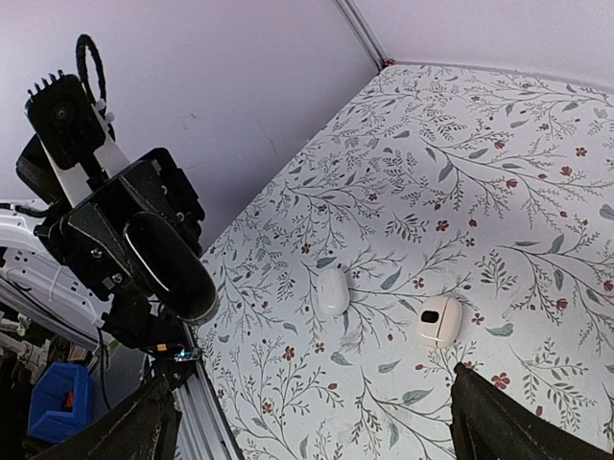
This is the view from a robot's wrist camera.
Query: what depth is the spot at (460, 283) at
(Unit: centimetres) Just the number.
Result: 32.1
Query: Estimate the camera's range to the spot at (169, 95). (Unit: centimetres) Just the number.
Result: 57.2
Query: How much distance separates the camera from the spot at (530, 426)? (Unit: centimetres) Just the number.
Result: 5.4
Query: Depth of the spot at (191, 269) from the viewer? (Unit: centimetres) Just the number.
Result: 12.1
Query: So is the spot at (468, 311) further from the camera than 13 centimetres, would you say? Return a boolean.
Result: true
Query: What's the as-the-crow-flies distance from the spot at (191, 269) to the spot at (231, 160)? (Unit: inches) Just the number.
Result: 24.0
